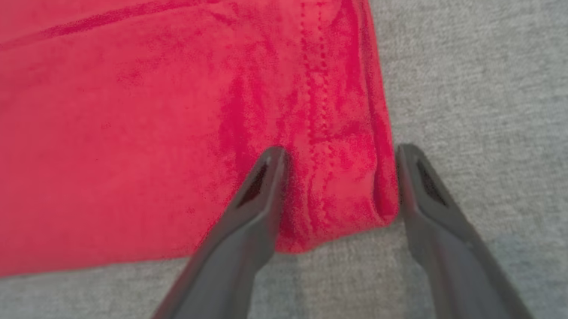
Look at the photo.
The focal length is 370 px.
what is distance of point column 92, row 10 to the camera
About 0.122 metres from the camera.

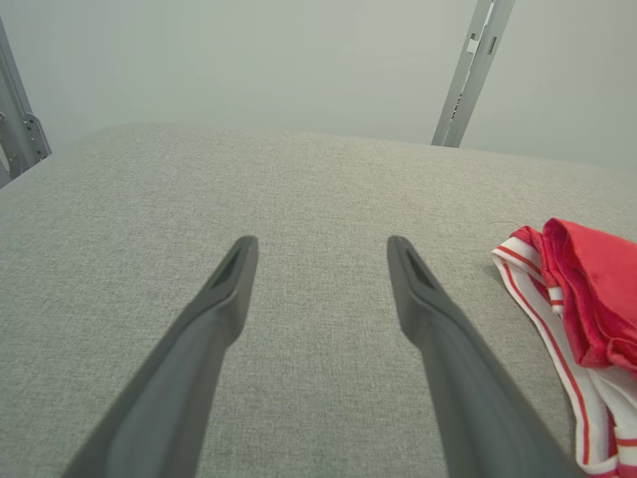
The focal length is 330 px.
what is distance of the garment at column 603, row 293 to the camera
About 0.196 metres from the camera.

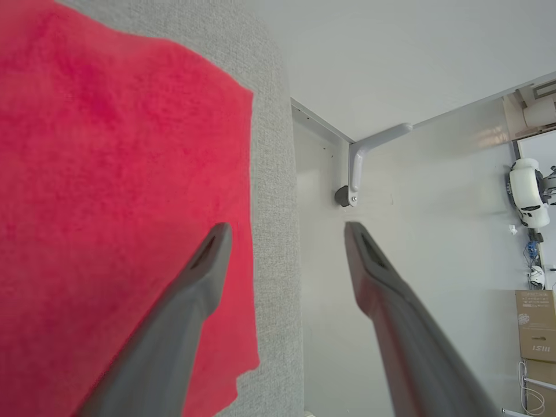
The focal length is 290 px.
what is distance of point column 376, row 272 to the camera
About 0.083 metres from the camera.

